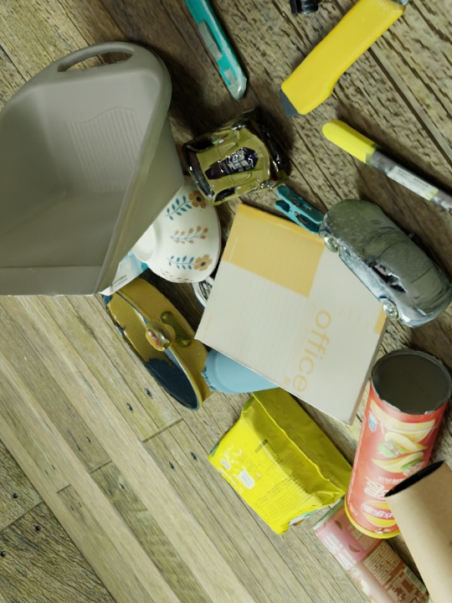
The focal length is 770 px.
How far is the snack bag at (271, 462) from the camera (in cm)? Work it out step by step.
Opposite edges: (246, 400), (336, 502)
Actual size ≈ 16.8 cm
Apparent size = √((336 − 246)² + (502 − 400)²) = 136 px
Distance from the camera = focal length × actual size ÷ apparent size = 770 × 16.8 ÷ 136 = 95.1 cm
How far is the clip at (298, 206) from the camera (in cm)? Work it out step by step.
Opposite edges: (273, 190), (321, 226)
Actual size ≈ 5.2 cm
Apparent size = √((321 − 273)² + (226 − 190)²) = 60 px
Distance from the camera = focal length × actual size ÷ apparent size = 770 × 5.2 ÷ 60 = 66.7 cm
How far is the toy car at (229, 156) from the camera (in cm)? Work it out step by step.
Opposite edges: (195, 183), (277, 140)
Actual size ≈ 8.4 cm
Apparent size = √((277 − 195)² + (183 − 140)²) = 93 px
Distance from the camera = focal length × actual size ÷ apparent size = 770 × 8.4 ÷ 93 = 69.5 cm
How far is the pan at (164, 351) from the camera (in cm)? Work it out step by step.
Opposite edges: (122, 287), (206, 399)
Actual size ≈ 16.6 cm
Apparent size = √((206 − 122)² + (399 − 287)²) = 140 px
Distance from the camera = focal length × actual size ÷ apparent size = 770 × 16.6 ÷ 140 = 91.3 cm
